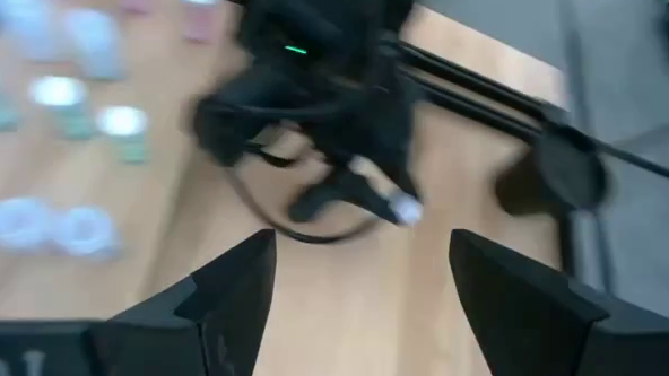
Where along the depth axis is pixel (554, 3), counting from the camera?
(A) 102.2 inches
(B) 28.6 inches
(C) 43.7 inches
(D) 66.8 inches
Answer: (A) 102.2 inches
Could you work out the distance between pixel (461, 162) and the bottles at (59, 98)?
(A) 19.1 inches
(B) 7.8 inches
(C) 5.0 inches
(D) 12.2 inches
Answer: (A) 19.1 inches
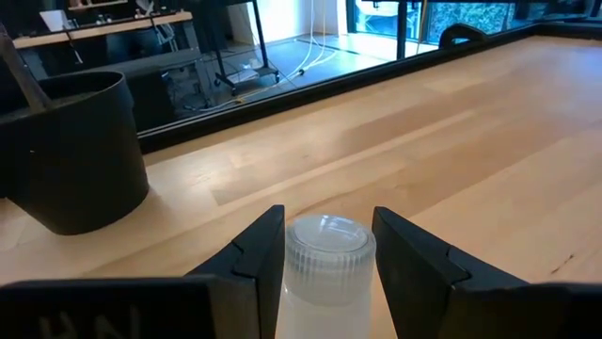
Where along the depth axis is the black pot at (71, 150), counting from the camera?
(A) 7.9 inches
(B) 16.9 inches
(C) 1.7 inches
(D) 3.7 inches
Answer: (A) 7.9 inches
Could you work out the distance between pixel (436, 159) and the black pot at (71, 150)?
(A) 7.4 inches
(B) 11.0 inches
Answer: (B) 11.0 inches
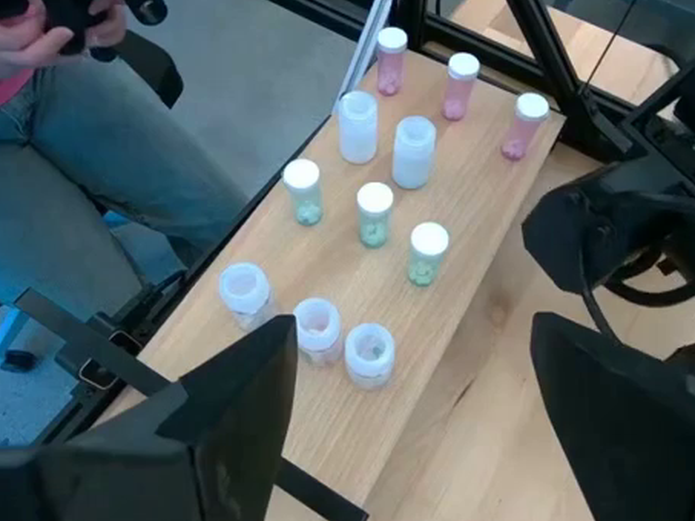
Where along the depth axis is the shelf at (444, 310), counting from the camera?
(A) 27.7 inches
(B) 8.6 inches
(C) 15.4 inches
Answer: (C) 15.4 inches
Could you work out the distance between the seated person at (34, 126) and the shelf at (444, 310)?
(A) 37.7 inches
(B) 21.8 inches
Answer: (B) 21.8 inches
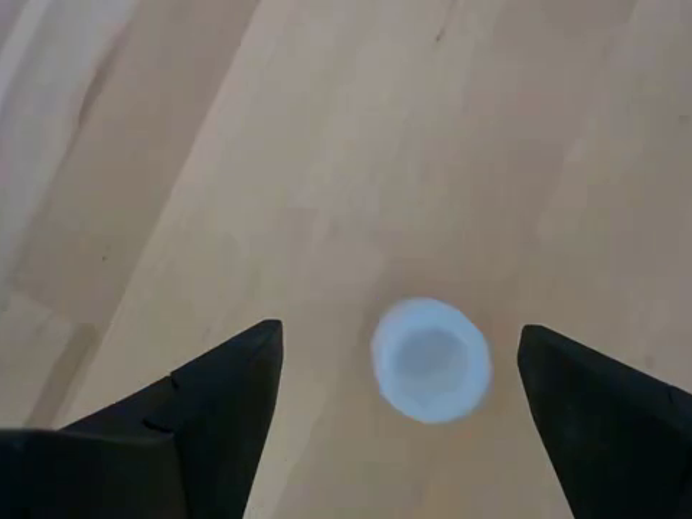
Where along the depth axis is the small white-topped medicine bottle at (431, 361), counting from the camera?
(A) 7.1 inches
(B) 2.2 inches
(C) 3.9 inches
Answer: (A) 7.1 inches
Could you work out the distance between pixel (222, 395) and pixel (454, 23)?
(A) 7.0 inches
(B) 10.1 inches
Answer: (A) 7.0 inches
